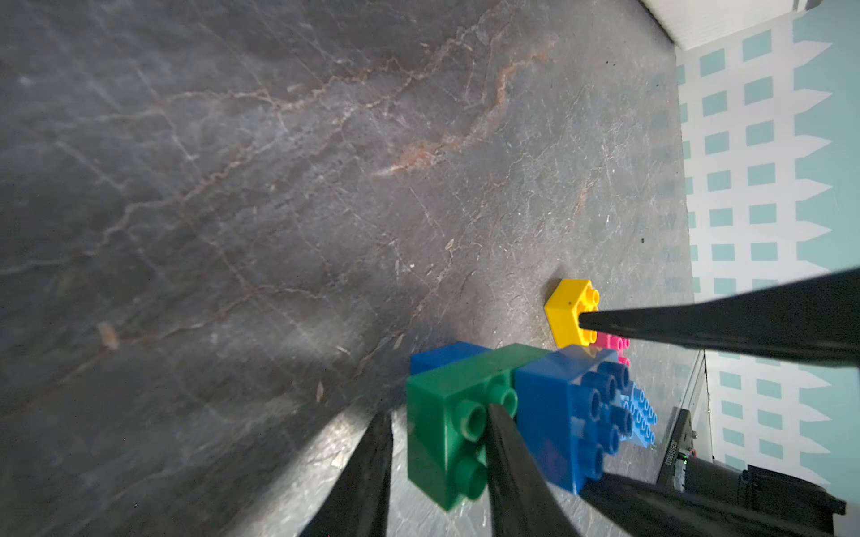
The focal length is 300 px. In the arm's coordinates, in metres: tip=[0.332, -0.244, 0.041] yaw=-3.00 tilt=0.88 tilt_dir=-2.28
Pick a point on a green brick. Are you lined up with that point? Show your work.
Green brick: pixel (446, 441)
Where the gripper would land if lowered straight down: (433, 430)
Gap right in the image: about -0.005 m, ignoring height (the point only appears right of the landing spot because of the viewpoint)
Gap up in the image: about 0.002 m
Image right, in the arm's axes = (cos(yaw), sin(yaw)) = (cos(-3.00), sin(-3.00)) = (-0.990, -0.141)
Image up, in the arm's axes = (-sin(yaw), cos(yaw)) = (0.141, -0.990)
Move = gap right * image right + gap up * image up = -0.005 * (-0.990, -0.141) + 0.002 * (0.141, -0.990) = (0.005, -0.001) m
New position = tip + move = (0.332, -0.244) + (0.005, -0.001) = (0.337, -0.245) m
Length of the move = sqrt(0.005^2 + (-0.001)^2) = 0.005 m
Lined up (within 0.02 m)? 0.005 < 0.02, so yes
